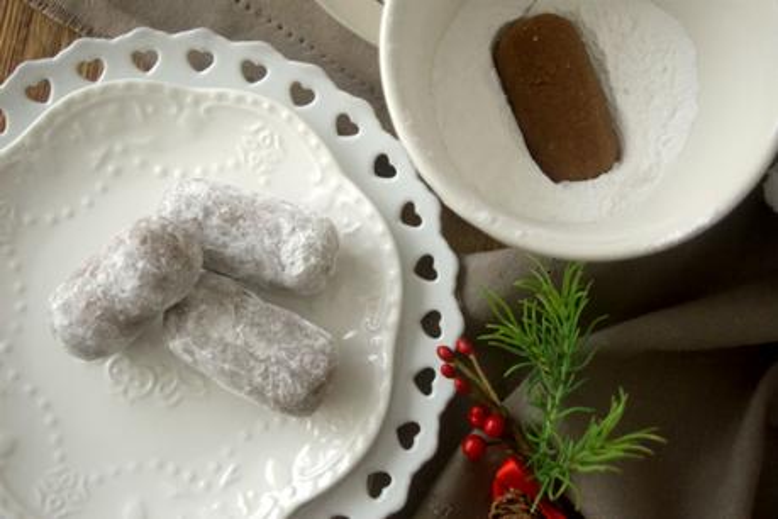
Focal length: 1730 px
[request] How far off is the log-shaped cookie at [256, 236] from whoever took this picture?
[reply] 24.5 in
[request] Please report the distance between the lens and the spot at [700, 146].
[reply] 23.1 in
[request] Tell me the distance between the camera and the berry cluster at [478, 392].
[reply] 24.6 in
[request] Please report the distance between the lens and the pine sprig at [558, 380].
[reply] 24.1 in
